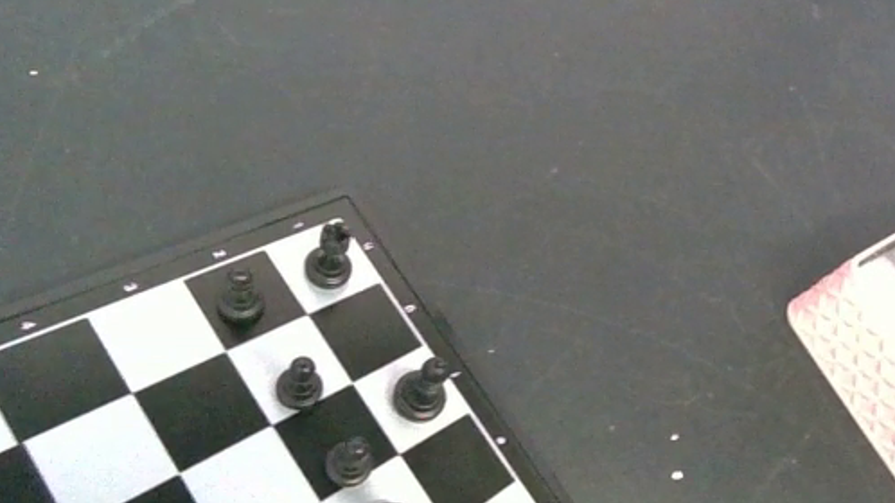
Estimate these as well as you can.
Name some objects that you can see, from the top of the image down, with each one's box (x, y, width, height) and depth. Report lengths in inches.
- black chess piece: [304, 221, 48, 68], 10.4 in
- black chess piece: [217, 269, 47, 58], 9.7 in
- black chess piece: [277, 356, 46, 54], 9.5 in
- black chess piece: [394, 357, 57, 65], 9.8 in
- black chess piece: [325, 437, 51, 50], 9.1 in

